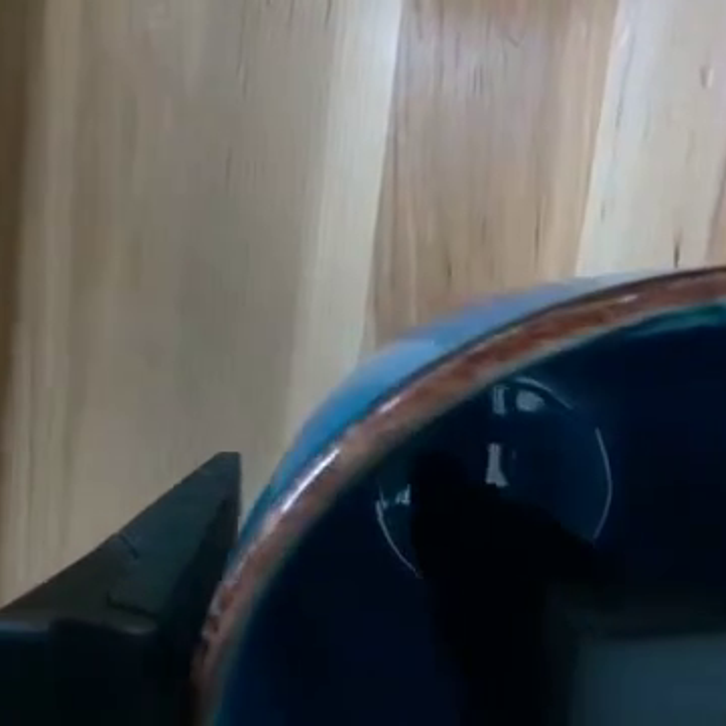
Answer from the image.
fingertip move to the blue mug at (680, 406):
2.6 inches to the right, 0.3 inches up, 0.6 inches forward
